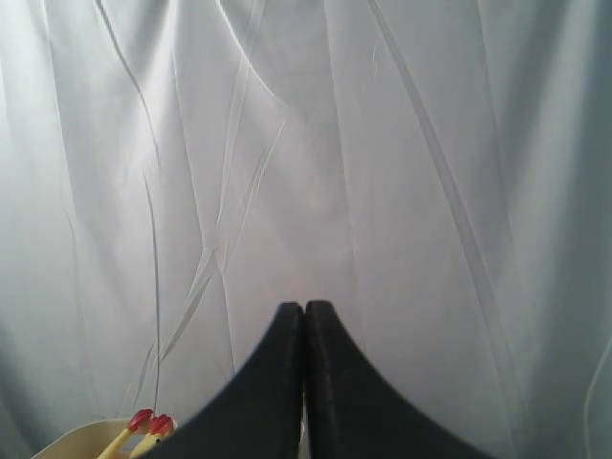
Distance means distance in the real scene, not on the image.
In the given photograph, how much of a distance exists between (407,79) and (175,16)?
0.430m

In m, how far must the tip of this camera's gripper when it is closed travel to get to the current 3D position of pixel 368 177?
0.716

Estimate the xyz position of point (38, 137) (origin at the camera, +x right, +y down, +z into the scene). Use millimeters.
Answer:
(-519, -141, 929)

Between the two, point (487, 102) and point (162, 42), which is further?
point (162, 42)

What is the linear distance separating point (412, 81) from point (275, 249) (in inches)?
14.82

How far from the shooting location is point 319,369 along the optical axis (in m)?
0.085

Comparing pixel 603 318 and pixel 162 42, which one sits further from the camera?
pixel 162 42

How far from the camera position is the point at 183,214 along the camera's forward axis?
0.892 m

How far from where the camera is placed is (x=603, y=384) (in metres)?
0.781

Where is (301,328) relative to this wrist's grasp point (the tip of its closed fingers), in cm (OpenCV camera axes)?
(0.0, -0.7, -2.1)

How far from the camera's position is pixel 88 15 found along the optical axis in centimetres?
88.9

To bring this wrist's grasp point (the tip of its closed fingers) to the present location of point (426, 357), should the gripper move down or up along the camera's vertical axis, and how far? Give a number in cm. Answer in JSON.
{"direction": "down", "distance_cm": 22.3}

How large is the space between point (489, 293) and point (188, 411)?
0.594m

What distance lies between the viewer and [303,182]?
84.3 cm

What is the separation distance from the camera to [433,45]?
2.570ft

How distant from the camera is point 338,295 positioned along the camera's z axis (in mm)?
843

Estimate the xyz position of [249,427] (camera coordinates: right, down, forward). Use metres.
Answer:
(-0.008, 0.030, 0.066)

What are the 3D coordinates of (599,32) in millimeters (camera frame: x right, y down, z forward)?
(453, -272, 731)

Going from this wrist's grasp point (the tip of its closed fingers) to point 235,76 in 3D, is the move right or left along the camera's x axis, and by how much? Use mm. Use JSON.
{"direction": "left", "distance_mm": 123}

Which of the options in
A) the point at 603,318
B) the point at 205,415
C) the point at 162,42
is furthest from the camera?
the point at 162,42

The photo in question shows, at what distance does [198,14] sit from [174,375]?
2.200 ft

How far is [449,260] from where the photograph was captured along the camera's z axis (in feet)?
2.659

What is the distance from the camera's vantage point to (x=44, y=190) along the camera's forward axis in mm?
935

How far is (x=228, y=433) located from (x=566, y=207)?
83.1 cm

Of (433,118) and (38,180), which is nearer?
(433,118)

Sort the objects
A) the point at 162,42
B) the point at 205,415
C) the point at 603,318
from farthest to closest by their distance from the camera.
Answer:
1. the point at 162,42
2. the point at 603,318
3. the point at 205,415

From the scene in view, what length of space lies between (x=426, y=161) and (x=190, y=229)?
44.7 centimetres
